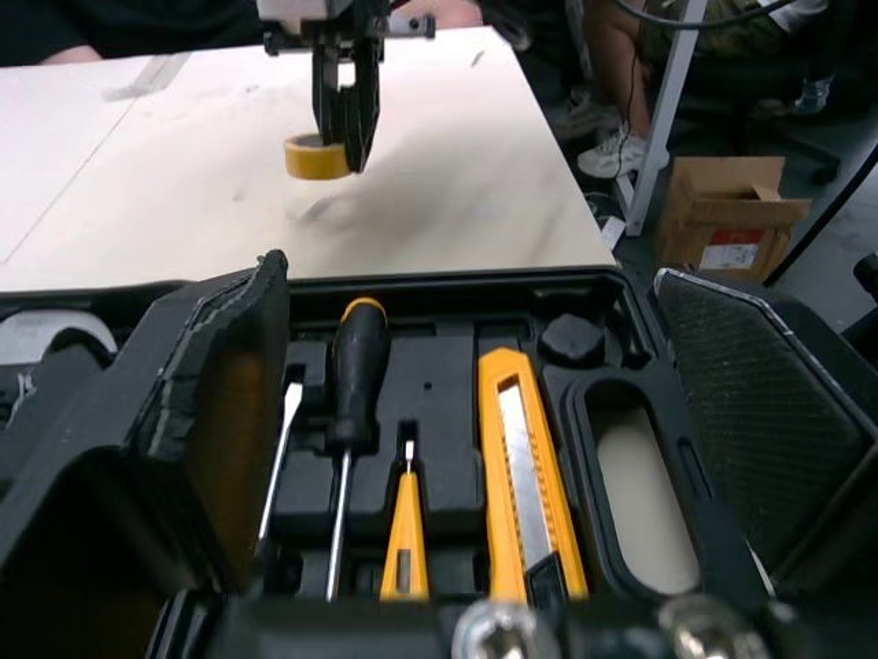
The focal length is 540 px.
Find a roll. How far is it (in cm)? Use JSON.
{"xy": [318, 155], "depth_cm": 31.3}
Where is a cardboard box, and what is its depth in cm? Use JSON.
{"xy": [733, 214], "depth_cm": 118.4}
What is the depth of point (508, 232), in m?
0.34
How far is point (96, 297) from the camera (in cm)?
26.5
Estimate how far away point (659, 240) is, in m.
1.35
